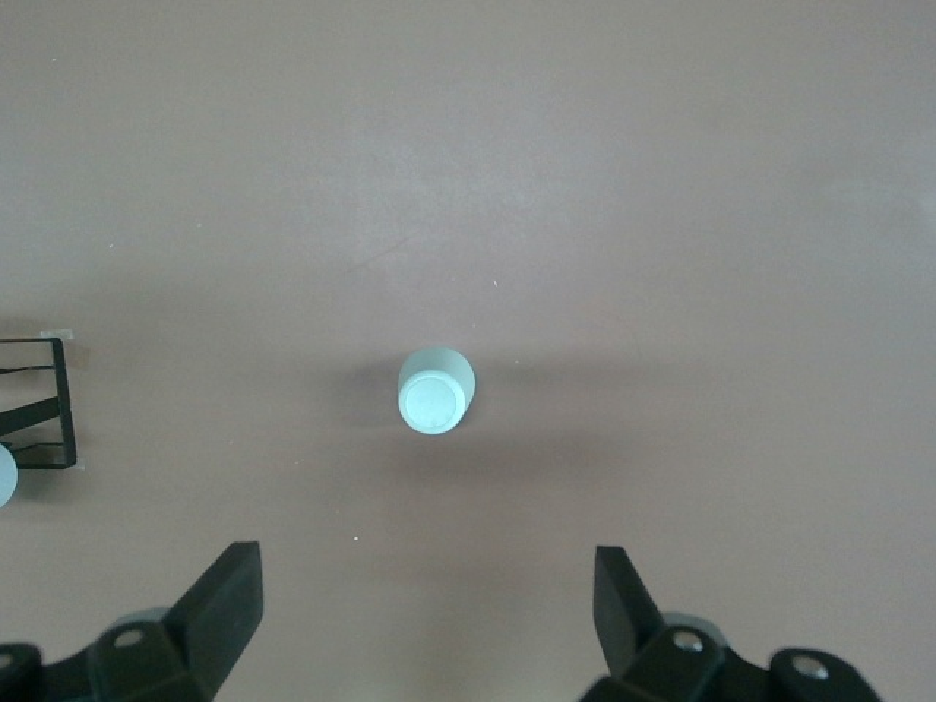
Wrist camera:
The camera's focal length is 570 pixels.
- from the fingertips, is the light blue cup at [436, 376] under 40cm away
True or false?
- true
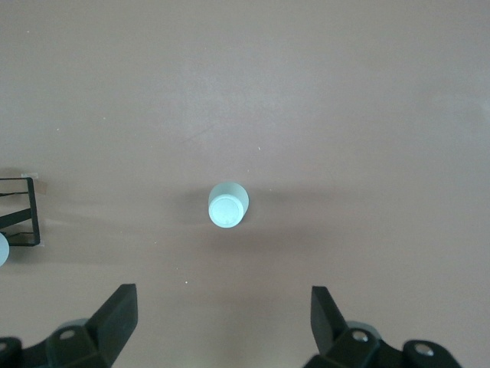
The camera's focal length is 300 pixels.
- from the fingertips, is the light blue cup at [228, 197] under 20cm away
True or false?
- false
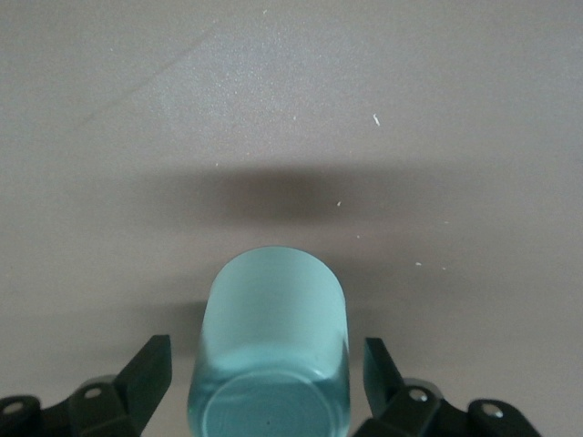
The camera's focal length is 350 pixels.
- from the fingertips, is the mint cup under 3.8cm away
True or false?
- false
